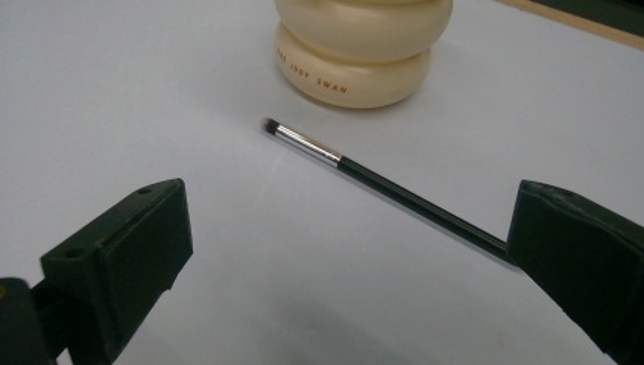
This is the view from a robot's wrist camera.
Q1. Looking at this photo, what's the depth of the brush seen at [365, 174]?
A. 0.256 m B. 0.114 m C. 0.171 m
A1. C. 0.171 m

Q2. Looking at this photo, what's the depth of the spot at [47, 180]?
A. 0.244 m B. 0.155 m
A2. B. 0.155 m

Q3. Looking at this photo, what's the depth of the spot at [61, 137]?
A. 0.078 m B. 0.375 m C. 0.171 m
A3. C. 0.171 m

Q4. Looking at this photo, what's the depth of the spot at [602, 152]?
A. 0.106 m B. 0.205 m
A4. B. 0.205 m

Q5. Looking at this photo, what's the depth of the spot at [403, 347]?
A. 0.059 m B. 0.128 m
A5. B. 0.128 m

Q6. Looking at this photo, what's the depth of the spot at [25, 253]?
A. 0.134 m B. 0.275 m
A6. A. 0.134 m

